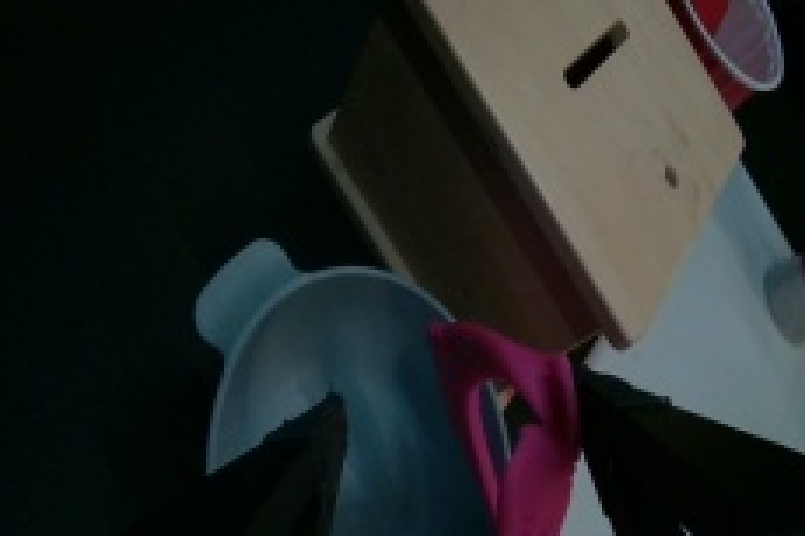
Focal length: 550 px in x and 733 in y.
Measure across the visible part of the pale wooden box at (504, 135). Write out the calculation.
True size ≈ 20.4 cm
Opposite edges: (361, 216), (685, 35)
Size in the image = √((685 - 361)² + (216 - 35)²) = 371 px
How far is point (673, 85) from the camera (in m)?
0.299
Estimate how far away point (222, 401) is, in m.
0.196
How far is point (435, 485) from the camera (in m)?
0.271
